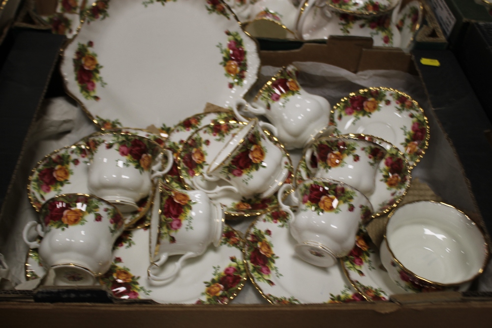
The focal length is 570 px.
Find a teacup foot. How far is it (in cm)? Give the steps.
Position in the image: (73, 276)
Edges: (54, 273), (95, 278)
Size in the image = sqrt((95 - 54)^2 + (278 - 273)^2) = 41 px
Real size: about 4.6 cm
Depth = focal length * real size / size in the image = 570 * 4.6 / 41 = 64.0 cm
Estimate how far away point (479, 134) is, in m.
0.71
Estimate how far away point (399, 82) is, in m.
0.85
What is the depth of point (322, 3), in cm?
83.3
